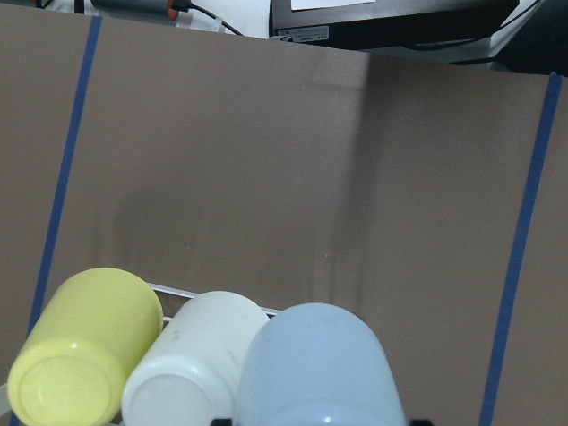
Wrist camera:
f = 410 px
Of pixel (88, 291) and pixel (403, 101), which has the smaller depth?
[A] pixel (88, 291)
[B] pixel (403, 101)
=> A
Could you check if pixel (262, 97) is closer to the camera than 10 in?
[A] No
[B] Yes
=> A
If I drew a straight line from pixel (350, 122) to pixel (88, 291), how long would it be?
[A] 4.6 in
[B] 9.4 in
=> B
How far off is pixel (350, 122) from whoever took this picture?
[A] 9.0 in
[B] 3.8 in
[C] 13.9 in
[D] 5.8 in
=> C
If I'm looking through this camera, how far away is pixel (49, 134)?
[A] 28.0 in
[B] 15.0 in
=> B
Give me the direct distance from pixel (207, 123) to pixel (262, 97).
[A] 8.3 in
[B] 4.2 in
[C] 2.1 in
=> C
